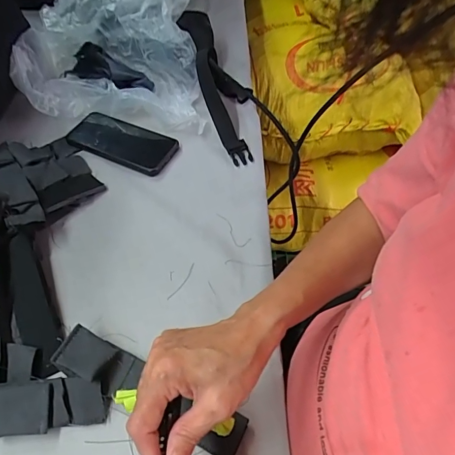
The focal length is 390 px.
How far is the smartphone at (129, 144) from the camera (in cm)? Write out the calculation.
Opposite edges: (74, 127), (171, 161)
Actual size across the view ≈ 15.6 cm
Size in pixels = √((171 - 74)² + (161 - 127)²) = 103 px
Depth = focal length · actual size / size in pixels = 390 · 15.6 / 103 = 59.1 cm
